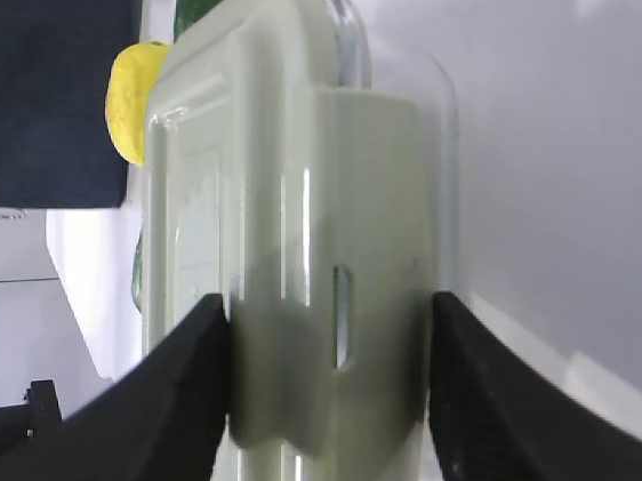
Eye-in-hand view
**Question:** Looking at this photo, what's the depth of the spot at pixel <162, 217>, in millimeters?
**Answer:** It's 163 mm away.

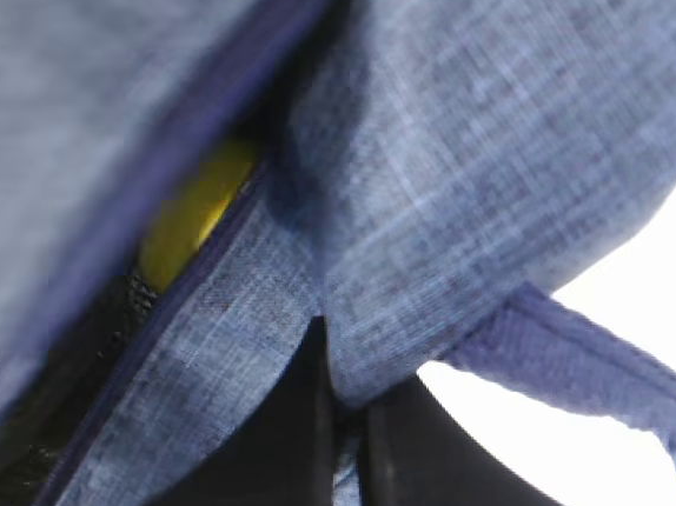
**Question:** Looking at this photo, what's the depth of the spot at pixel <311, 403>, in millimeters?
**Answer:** It's 85 mm away.

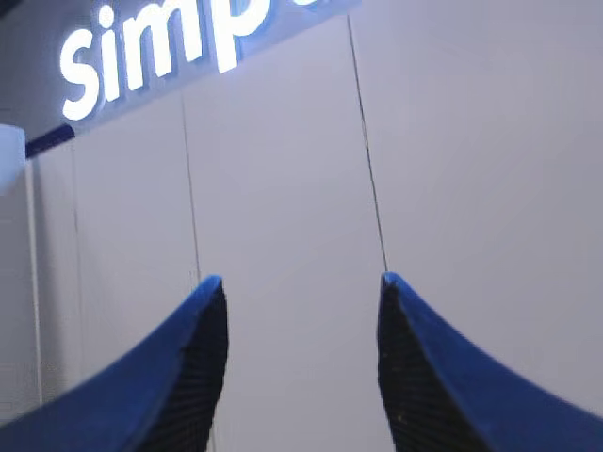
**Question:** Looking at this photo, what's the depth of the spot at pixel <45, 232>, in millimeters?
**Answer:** It's 1043 mm away.

